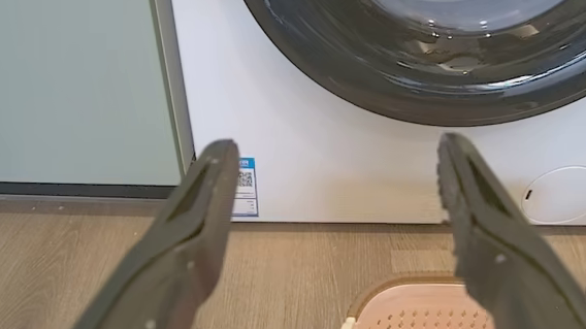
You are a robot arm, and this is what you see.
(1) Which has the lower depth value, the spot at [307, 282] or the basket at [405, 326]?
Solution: basket at [405, 326]
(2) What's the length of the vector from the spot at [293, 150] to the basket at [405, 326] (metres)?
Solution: 0.237
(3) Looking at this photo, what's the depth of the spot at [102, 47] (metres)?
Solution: 0.568
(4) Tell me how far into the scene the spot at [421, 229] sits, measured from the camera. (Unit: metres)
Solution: 0.747
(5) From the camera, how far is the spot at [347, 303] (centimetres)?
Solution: 66.4
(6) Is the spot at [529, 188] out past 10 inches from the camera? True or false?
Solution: true
